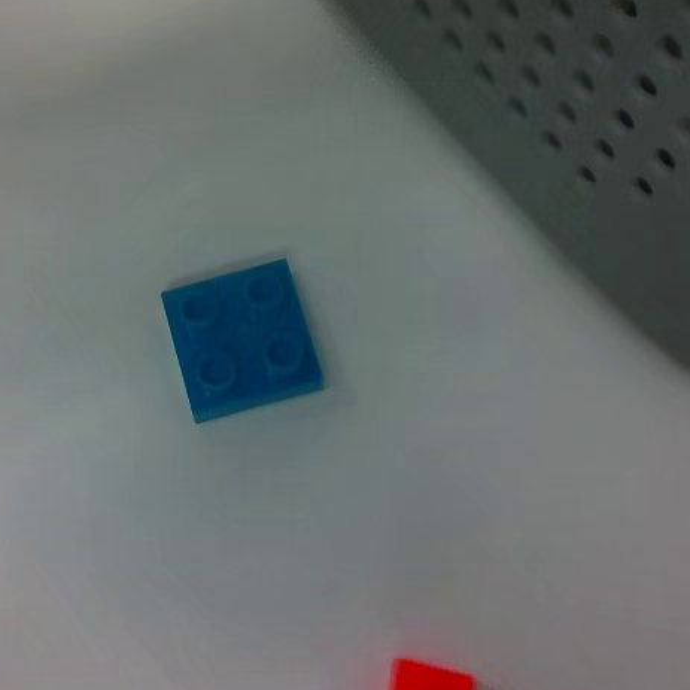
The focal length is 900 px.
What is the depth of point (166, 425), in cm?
21.3
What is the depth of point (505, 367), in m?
0.21
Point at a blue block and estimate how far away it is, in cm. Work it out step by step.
Position in the image: (242, 342)
Edges: (225, 274), (260, 404)
Size in pixels = sqrt((260 - 225)^2 + (404 - 274)^2) = 135 px
Physical size ≈ 3.3 cm
Depth = focal length * physical size / size in pixels = 900 * 3.3 / 135 = 22.0 cm
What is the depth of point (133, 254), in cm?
22.8
